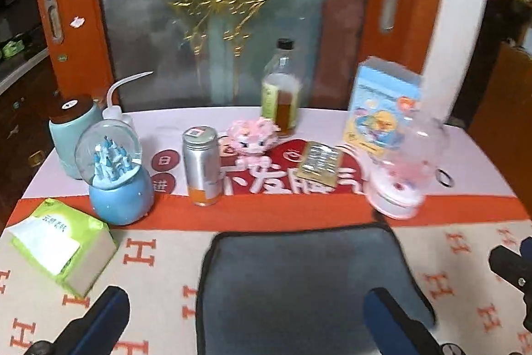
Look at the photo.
Question: Starting above the green tissue pack at (60, 243), does the gripper need to move right in the image to reach the silver can at (202, 165)?
a: no
b: yes
Answer: b

Question: To keep a napkin apart from the blue snow globe at (119, 174), which side of the photo, left or right, should it be placed on?
a: right
b: left
Answer: a

Question: To keep a tool well away from the green tissue pack at (60, 243), on which side of the silver can at (202, 165) should it wait, left or right in the image?
a: right
b: left
Answer: a

Question: If a function returns true when its first argument is farther from the camera, does `check(the pink block toy at (252, 140), the green tissue pack at (60, 243))` return true?
a: no
b: yes
Answer: b

Question: One statement says the blue box at (382, 110) is right of the image centre; another says it is left. Which should be rejected, the first or the second?
a: the second
b: the first
Answer: a

